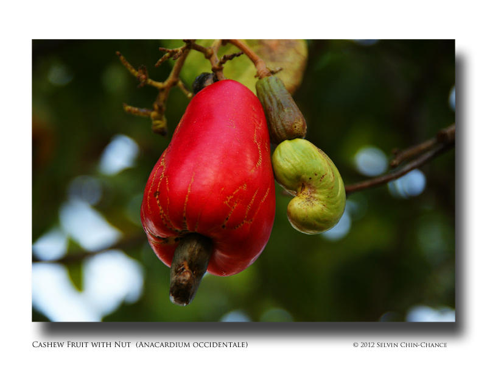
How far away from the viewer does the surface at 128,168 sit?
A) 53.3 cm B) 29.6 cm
A
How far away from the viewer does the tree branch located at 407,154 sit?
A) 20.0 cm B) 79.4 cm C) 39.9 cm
C
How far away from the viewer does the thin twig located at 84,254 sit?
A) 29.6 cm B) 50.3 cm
B
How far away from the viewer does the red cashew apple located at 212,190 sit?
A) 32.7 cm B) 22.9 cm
A
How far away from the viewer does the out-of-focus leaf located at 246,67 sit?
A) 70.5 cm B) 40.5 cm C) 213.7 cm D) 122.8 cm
B
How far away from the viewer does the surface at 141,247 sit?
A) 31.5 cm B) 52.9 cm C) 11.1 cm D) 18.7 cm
B
